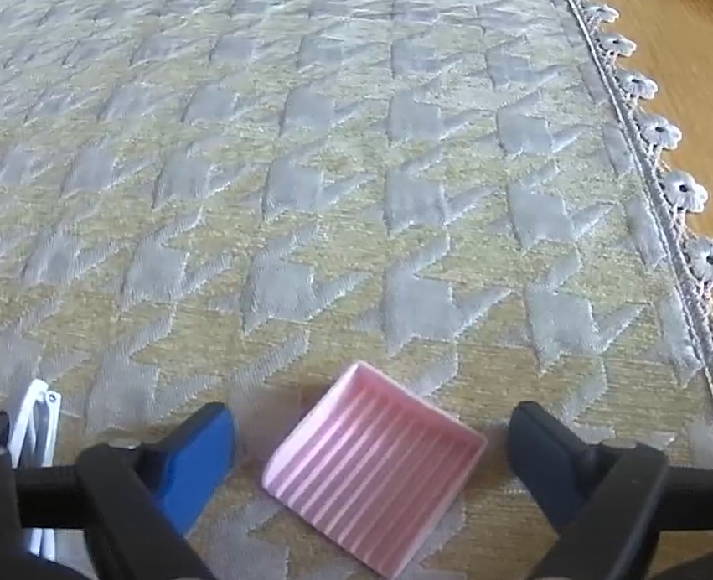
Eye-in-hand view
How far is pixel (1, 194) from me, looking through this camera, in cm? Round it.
23 cm.
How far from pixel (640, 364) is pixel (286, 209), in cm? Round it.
13 cm.
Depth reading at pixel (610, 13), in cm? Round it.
29 cm.
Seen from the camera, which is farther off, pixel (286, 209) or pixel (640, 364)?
Pixel (286, 209).
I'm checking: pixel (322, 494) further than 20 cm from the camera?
No.
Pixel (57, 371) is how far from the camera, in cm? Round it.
18 cm.
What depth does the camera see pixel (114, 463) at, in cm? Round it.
9 cm.
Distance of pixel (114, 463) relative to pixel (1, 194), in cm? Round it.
19 cm.
